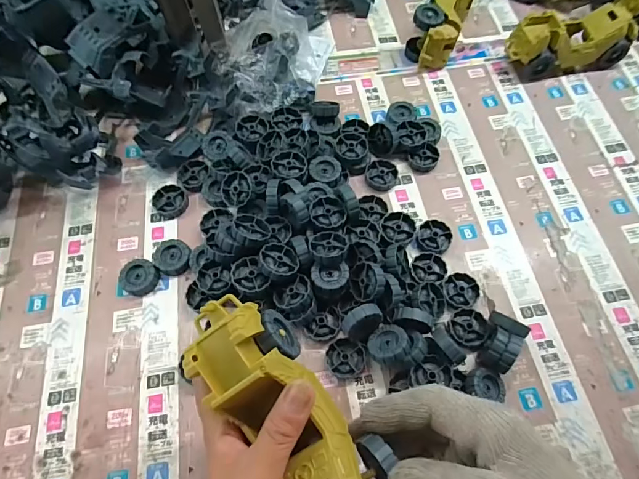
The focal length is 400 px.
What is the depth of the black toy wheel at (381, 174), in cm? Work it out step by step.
Edges: (364, 176), (398, 176)
True span ~ 4.1 cm
Span in pixels = 398 - 364 = 34 px
Distance = focal length * true span / span in pixels = 400 * 4.1 / 34 = 48.2 cm
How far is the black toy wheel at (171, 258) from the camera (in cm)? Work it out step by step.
Edges: (151, 258), (190, 258)
True span ~ 4.1 cm
Span in pixels = 190 - 151 = 39 px
Distance = focal length * true span / span in pixels = 400 * 4.1 / 39 = 42.1 cm
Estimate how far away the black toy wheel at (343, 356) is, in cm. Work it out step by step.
Edges: (345, 338), (345, 380)
True span ~ 4.2 cm
Span in pixels = 380 - 338 = 42 px
Distance = focal length * true span / span in pixels = 400 * 4.2 / 42 = 40.0 cm
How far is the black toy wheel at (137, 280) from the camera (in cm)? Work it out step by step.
Edges: (118, 277), (161, 277)
True span ~ 4.6 cm
Span in pixels = 161 - 118 = 43 px
Distance = focal length * true span / span in pixels = 400 * 4.6 / 43 = 42.8 cm
